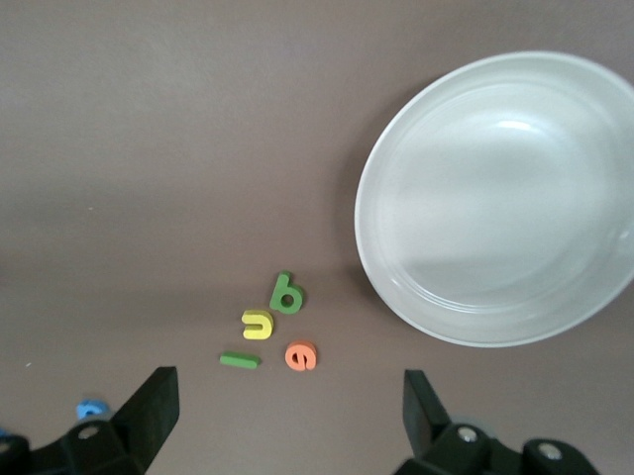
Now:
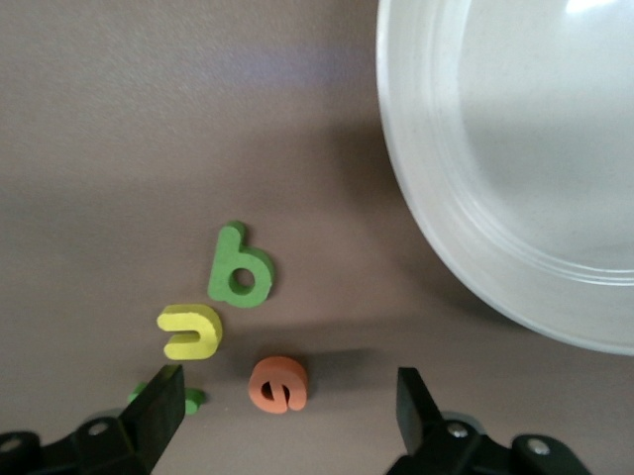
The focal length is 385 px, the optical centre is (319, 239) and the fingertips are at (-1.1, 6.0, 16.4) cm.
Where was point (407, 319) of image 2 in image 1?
[367, 322]
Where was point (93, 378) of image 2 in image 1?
[201, 347]
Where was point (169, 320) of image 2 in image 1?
[248, 318]
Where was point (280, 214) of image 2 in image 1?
[309, 269]
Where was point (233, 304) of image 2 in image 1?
[281, 311]
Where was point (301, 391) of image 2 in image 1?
[312, 358]
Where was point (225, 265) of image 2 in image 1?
[279, 293]
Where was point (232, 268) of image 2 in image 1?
[283, 294]
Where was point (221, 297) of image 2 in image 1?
[275, 308]
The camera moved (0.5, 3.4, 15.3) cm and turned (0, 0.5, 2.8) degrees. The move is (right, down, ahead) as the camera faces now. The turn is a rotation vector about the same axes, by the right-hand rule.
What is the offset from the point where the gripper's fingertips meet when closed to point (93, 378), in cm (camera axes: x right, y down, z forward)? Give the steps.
In image 1: (201, 347)
Lens distortion: small
With the camera's turn undone = (201, 347) rotated by (0, -0.5, -2.8) degrees = (203, 353)
Disparity in x = 203 - 93 = 110 px
Pixels from centre = 203 - 319 = -116 px
Depth = (focal length * move right - pixels from centre * move ahead) / disparity = (385 * 0.5 - (-116) * 15.3) / 110 = (192.5 - (-1774.8)) / 110 = 1967.3 / 110 = 17.9 cm
Right of the camera: about -10.7 cm
Down from the camera: about 6.5 cm
Offset = (right, down, depth) - fingertips = (-10.7, 6.5, 17.9) - (-1.1, 6.0, 16.4) = (-9.6, 0.5, 1.5) cm
Between the fingers? no
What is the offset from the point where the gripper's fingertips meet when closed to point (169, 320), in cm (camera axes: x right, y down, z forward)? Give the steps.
In image 1: (248, 318)
Lens distortion: small
With the camera's turn undone = (248, 318) rotated by (0, -0.5, -2.8) degrees = (248, 322)
Disparity in x = 248 - 169 = 79 px
Pixels from centre = 248 - 319 = -71 px
Depth = (focal length * move right - pixels from centre * move ahead) / disparity = (385 * 0.5 - (-71) * 15.3) / 79 = (192.5 - (-1086.3)) / 79 = 1278.8 / 79 = 16.2 cm
Right of the camera = (x - centre x) * depth / focal length = (169 - 319) * 16.2 / 385 = -6.3 cm
Down from the camera = (y - centre y) * depth / focal length = (320 - 239) * 16.2 / 385 = 3.4 cm
Offset = (right, down, depth) - fingertips = (-6.3, 3.4, 16.2) - (-1.1, 6.0, 16.4) = (-5.2, -2.6, -0.2) cm
Between the fingers? no
